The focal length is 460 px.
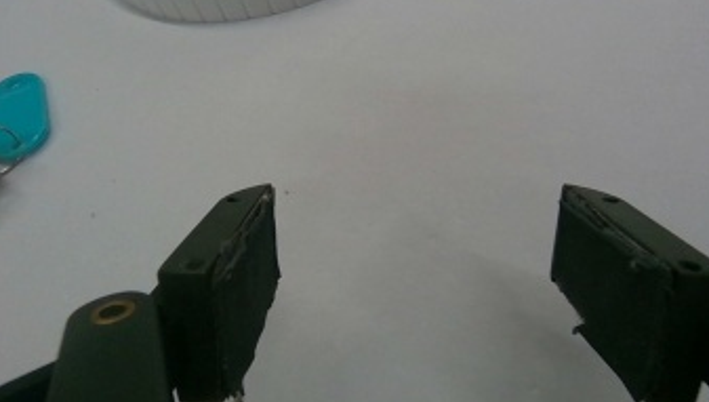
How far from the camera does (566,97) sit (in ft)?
0.49

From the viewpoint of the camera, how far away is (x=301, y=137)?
0.16 meters

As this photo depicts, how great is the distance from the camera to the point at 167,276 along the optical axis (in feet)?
0.22

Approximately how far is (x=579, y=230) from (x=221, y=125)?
0.13 m

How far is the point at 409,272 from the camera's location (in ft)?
0.42

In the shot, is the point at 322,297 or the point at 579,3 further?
the point at 579,3

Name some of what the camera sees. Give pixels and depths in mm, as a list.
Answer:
- teal tag (17,114): 180 mm

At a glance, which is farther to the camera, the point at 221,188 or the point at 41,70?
the point at 41,70

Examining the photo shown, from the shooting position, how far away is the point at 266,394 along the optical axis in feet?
0.39

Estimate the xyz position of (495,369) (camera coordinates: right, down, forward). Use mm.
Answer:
(35, 42, 113)

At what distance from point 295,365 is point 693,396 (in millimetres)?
87

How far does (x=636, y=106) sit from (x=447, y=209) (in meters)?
0.07

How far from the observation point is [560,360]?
0.11 m

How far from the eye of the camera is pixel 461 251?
5.10 inches

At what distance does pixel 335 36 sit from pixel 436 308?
11.5 centimetres

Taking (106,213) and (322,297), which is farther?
(106,213)

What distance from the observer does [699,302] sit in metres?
0.06

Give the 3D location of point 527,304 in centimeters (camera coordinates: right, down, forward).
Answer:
(4.6, 2.7, 12.0)
